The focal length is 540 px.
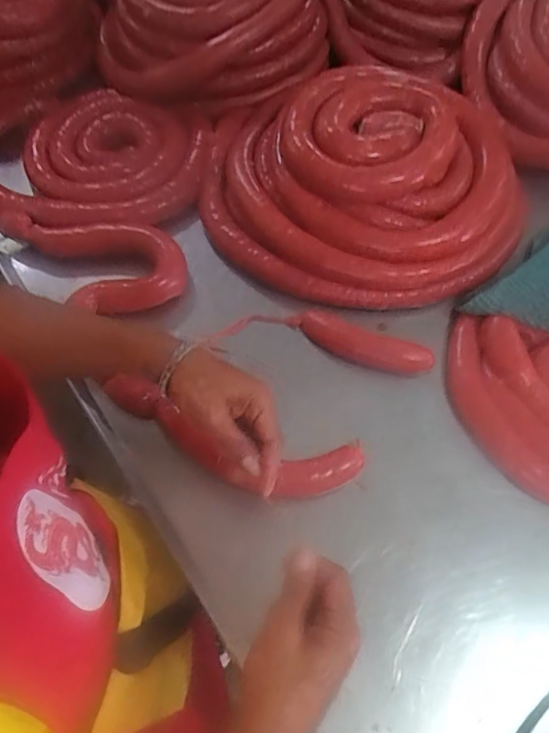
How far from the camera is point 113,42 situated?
798 mm

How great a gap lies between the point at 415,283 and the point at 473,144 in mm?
187

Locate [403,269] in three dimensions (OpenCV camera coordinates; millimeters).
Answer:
(151, -113, 628)

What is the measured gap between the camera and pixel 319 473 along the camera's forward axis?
1.787 ft

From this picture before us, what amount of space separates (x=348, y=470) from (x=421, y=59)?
636mm

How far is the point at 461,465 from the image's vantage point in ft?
1.917

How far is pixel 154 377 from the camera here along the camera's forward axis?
46.0cm

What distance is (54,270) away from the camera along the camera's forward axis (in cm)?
65.7

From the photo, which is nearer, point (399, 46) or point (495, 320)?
point (495, 320)

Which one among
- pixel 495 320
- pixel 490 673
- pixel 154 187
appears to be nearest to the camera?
pixel 490 673

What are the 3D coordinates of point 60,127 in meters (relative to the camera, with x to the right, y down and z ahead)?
(-0.301, -0.335, 0.756)

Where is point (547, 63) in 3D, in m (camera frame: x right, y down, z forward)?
(0.377, -0.417, 0.740)

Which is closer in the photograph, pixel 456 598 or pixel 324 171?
pixel 456 598

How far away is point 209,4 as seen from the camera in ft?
2.353

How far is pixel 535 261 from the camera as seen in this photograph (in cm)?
65.8

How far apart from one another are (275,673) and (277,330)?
1.256ft

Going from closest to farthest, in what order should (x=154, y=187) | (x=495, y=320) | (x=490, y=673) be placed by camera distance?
1. (x=490, y=673)
2. (x=495, y=320)
3. (x=154, y=187)

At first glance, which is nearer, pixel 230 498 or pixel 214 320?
pixel 230 498

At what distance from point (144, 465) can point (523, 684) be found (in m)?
0.414

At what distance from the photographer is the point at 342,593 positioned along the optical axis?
0.378 metres

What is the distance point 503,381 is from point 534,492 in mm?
124

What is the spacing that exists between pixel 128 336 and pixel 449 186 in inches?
16.62

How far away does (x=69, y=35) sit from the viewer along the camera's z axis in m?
0.822
